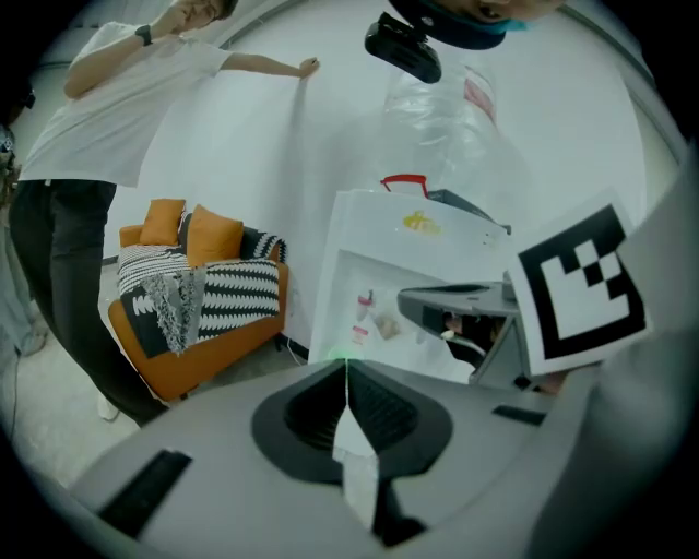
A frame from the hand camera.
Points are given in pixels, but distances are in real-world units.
**Question:** Distance from the spot at pixel (445, 276) to the spot at pixel (454, 385)? Use a full sentence.
**Answer:** The spot at pixel (454, 385) and the spot at pixel (445, 276) sit about 18.6 cm from each other.

**Question:** What's farther from the viewpoint: the spot at pixel (458, 301) or the spot at pixel (445, 276)? Use a full sentence.
**Answer:** Of the spot at pixel (458, 301) and the spot at pixel (445, 276), the one with the larger depth is the spot at pixel (445, 276).

**Question:** The spot at pixel (234, 247) vs the spot at pixel (454, 385): how much deeper into the scene is the first? Use a full sentence.
**Answer:** Relative to the camera, the spot at pixel (234, 247) is deeper than the spot at pixel (454, 385) by 62.9 cm.

**Question:** I want to know how far the spot at pixel (343, 320) is from the camera. Use a full sentence.
**Answer:** The spot at pixel (343, 320) is at a depth of 34.2 cm.

**Question:** How far is the spot at pixel (271, 265) from where the picture was taken? Use a full sentence.
**Answer:** Measured from the camera, the spot at pixel (271, 265) is 64.6 cm away.

**Question:** Tell me how far into the scene the spot at pixel (446, 232) sits, measured from the camera. Use a full sentence.
**Answer:** The estimated depth of the spot at pixel (446, 232) from the camera is 20.2 cm.

